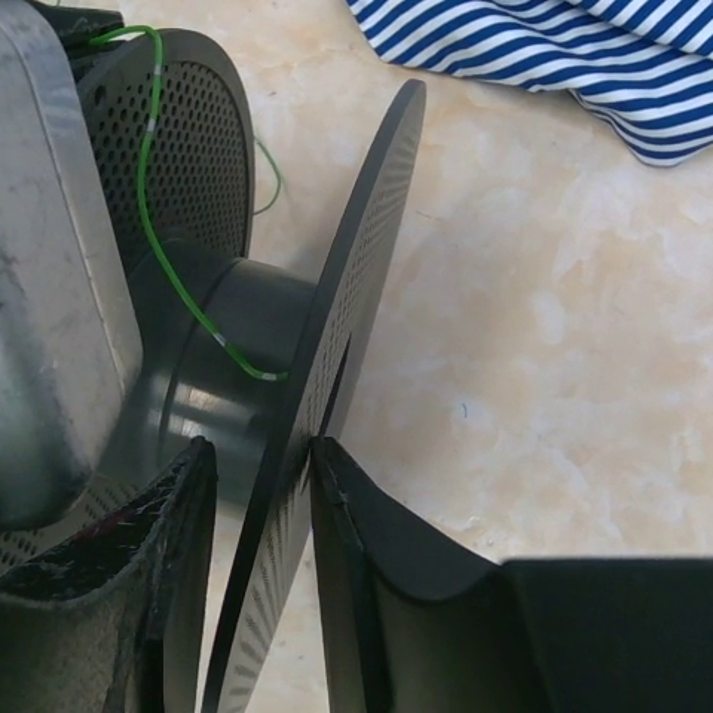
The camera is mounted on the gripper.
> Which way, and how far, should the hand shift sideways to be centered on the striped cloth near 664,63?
16.9 centimeters to the right.
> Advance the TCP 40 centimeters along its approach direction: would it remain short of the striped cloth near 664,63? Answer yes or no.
No.
